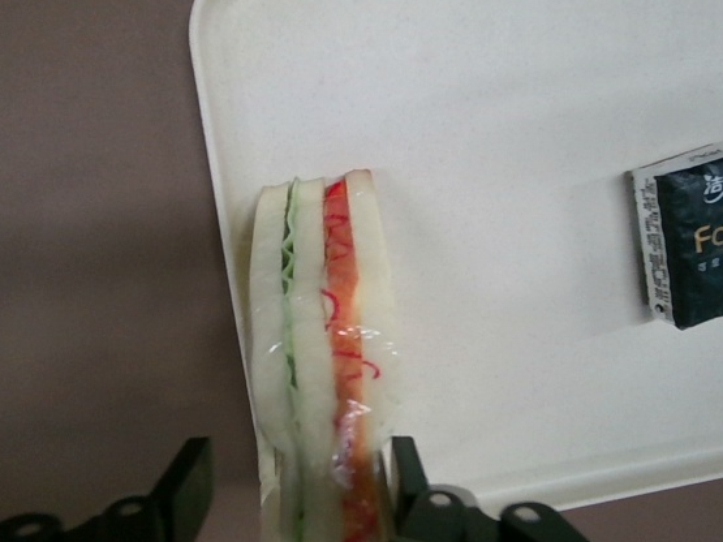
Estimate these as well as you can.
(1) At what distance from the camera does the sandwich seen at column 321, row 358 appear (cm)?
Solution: 14.6 cm, roughly.
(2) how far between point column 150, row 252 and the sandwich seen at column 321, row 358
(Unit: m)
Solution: Approximately 0.112 m.
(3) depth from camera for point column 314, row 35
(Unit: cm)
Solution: I'd say 20.4 cm.
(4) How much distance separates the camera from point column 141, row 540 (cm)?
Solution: Roughly 10.1 cm from the viewpoint.
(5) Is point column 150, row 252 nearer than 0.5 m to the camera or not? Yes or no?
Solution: Yes
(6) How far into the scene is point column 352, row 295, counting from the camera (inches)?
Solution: Roughly 5.9 in.
